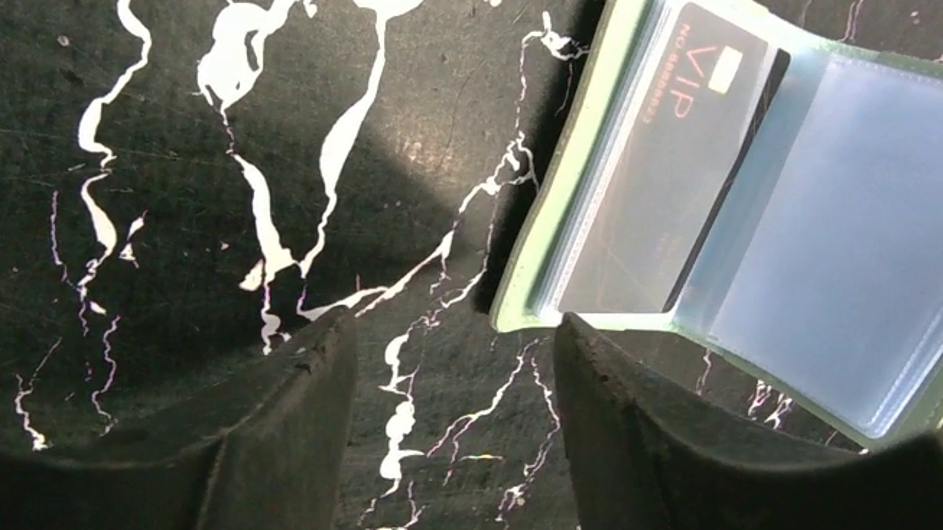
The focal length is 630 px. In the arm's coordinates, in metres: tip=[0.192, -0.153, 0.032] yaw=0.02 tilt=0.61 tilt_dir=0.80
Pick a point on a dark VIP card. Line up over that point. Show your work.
Dark VIP card: at (709, 83)
Going straight down, the gripper lands at: (421, 283)
Error right in the image ≈ 0.081 m
Error up in the image ≈ 0.046 m
Image right, in the arm's axes = (cos(yaw), sin(yaw)) = (cos(0.02), sin(0.02)) = (1.000, 0.020)
Image up, in the arm's axes = (-sin(yaw), cos(yaw)) = (-0.020, 1.000)
Move = error right · image right + error up · image up = 0.081 · (1.000, 0.020) + 0.046 · (-0.020, 1.000) = (0.080, 0.048) m
Target = tip + move = (0.192, -0.153) + (0.080, 0.048) = (0.272, -0.105) m
Distance to move = √(0.080² + 0.048²) = 0.093 m
Already lined up (within 0.02 m)? 0.093 ≥ 0.02, so no
